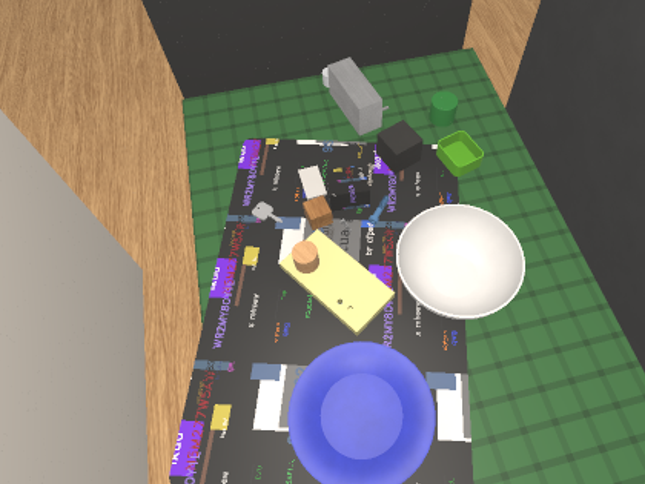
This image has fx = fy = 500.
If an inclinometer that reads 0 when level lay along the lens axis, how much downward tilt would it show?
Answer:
about 60 degrees
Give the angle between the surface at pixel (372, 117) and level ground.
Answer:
about 90 degrees
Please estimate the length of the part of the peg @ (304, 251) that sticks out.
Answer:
about 0.034 m
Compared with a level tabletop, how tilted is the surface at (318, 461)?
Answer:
about 14 degrees
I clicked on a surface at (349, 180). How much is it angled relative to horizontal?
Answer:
about 28 degrees
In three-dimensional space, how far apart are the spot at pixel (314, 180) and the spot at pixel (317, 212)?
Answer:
about 0.091 m
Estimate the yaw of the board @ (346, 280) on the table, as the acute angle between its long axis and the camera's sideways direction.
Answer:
about 45 degrees
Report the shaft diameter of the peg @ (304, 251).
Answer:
about 0.038 m
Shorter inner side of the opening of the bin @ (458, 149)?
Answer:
about 0.053 m
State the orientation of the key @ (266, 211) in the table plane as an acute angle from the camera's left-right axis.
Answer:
about 35 degrees
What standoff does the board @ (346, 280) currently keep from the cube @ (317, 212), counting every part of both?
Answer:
about 0.008 m
